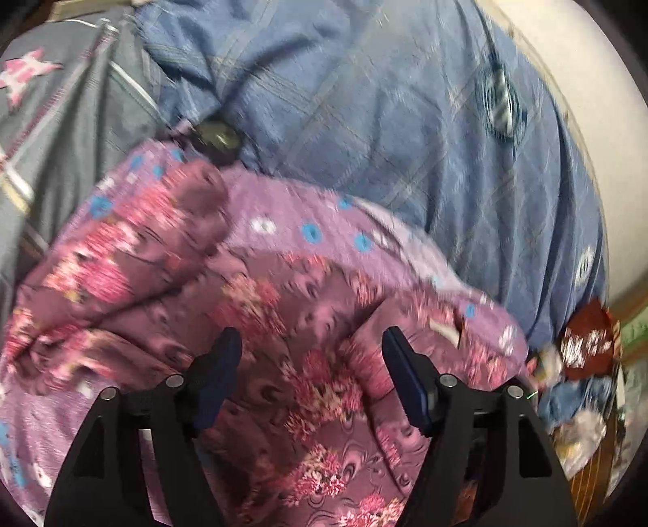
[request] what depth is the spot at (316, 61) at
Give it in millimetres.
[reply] 222 millimetres
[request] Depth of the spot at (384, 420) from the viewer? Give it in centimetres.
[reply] 16.8 centimetres
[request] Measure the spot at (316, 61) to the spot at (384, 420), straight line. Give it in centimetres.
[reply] 37.5 centimetres
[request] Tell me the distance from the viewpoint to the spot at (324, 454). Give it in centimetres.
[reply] 13.8 centimetres
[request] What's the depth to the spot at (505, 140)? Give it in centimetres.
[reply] 24.5 centimetres
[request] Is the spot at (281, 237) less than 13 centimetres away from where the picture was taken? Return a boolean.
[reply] false
